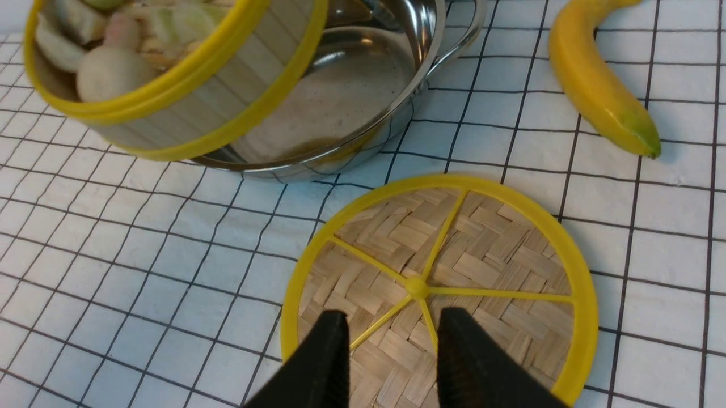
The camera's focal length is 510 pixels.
which one closer to camera, the point at (583, 93) or the point at (104, 236)? the point at (583, 93)
which one closer to camera, the point at (469, 72) or the flat woven lid at (488, 255)? the flat woven lid at (488, 255)
Give the depth of the point at (573, 204) relative to the camera. about 38.2cm
Tell me the distance between the camera and the point at (620, 228). about 36.3cm
For the log: distance between the point at (620, 228) and the point at (514, 246)? about 7.7cm
Determine the distance from the flat woven lid at (488, 255) to the point at (367, 271). about 8.9cm
